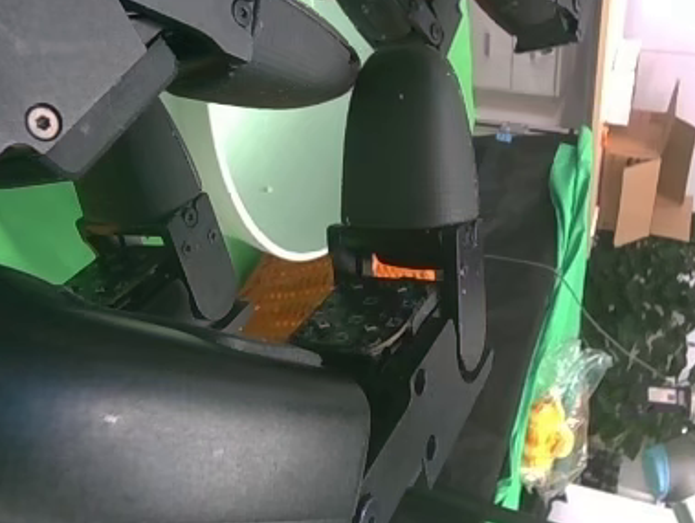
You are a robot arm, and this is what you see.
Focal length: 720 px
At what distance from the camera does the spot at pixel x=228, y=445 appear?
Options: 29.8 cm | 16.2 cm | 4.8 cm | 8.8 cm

8.8 cm

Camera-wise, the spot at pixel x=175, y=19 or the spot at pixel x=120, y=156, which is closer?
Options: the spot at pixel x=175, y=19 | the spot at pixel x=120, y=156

the spot at pixel x=175, y=19

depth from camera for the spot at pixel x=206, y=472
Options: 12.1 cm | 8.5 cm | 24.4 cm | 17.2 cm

8.5 cm

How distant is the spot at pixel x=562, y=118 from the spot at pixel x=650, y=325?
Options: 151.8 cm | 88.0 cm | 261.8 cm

261.8 cm

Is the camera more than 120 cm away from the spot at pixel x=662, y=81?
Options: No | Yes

Yes

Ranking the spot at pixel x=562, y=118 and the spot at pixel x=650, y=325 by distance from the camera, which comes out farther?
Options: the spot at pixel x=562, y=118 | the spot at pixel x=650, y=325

the spot at pixel x=650, y=325

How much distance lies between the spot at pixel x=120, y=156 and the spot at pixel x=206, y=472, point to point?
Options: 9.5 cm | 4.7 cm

9.5 cm

